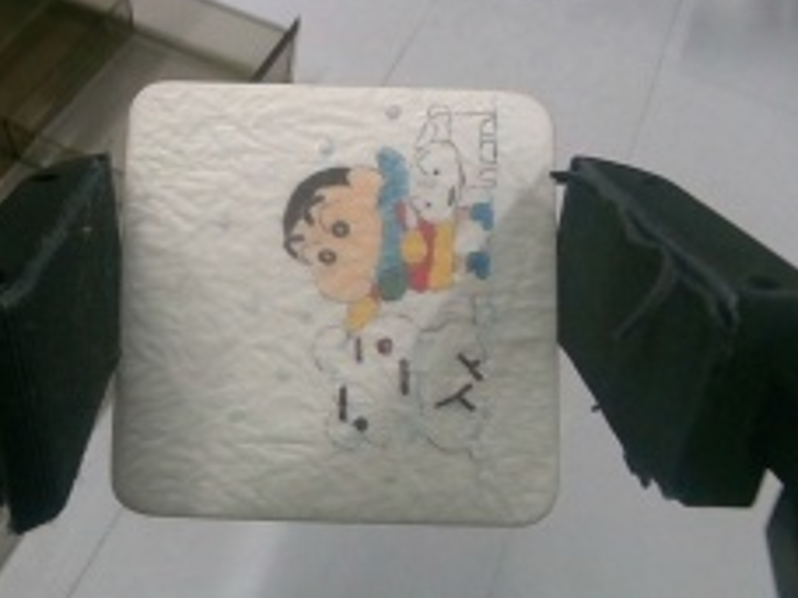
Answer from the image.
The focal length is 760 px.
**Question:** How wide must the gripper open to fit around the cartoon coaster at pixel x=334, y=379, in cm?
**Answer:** roughly 5.2cm

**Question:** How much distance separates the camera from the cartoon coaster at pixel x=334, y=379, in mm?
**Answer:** roughly 90mm

